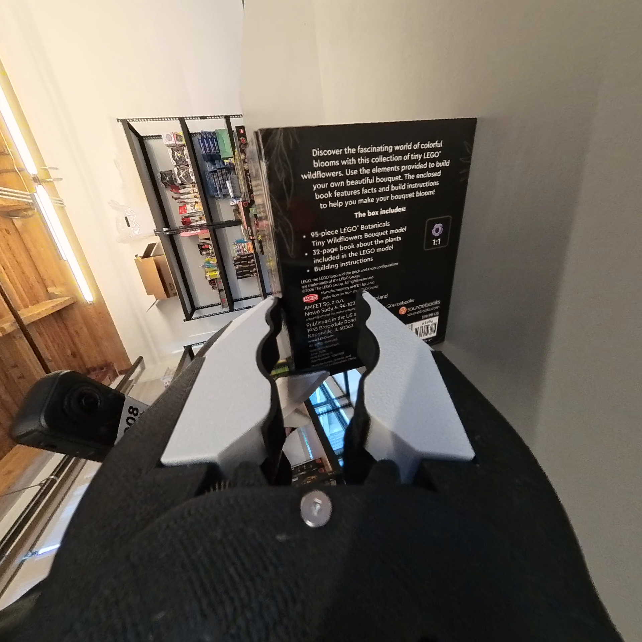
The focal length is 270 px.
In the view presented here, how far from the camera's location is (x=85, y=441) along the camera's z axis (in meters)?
0.170

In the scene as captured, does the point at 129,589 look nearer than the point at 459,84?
Yes

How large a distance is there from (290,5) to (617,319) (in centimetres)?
61.2

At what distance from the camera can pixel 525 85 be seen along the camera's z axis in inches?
4.34

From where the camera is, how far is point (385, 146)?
119 millimetres

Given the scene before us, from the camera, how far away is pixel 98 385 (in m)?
0.189

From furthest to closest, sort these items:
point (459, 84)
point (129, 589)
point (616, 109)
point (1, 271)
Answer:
point (1, 271) > point (459, 84) > point (616, 109) > point (129, 589)

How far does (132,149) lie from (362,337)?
4.149 meters

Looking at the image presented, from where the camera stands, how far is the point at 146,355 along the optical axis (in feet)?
14.411

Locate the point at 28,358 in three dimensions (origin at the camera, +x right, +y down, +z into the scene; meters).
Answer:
(-3.395, 0.441, 3.127)

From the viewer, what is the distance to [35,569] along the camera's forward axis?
1.776m

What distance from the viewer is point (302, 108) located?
1.553 ft

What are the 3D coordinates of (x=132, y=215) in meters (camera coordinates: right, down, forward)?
(-2.338, -1.311, 3.348)

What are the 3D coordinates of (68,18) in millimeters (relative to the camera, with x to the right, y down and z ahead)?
(-2842, -3394, 3026)

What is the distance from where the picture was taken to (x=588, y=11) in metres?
0.089

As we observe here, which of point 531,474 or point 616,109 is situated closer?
point 531,474

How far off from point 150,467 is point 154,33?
512.2 centimetres

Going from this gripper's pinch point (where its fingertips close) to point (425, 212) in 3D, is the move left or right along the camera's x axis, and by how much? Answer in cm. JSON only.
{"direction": "right", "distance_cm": 5.6}

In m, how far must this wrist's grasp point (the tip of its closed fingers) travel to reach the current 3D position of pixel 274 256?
0.035

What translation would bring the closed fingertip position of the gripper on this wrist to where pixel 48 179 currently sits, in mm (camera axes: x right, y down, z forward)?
(-3392, -1745, 3199)

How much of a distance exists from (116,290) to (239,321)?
16.101 feet

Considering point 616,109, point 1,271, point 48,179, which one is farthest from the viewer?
point 48,179

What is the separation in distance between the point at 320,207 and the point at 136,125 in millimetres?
4807

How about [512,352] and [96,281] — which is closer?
[512,352]

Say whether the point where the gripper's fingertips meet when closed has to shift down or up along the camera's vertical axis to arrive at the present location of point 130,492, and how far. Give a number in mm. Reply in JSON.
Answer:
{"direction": "down", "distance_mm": 49}

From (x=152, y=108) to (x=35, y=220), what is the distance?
207.5 cm

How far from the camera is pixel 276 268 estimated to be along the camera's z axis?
13.4cm
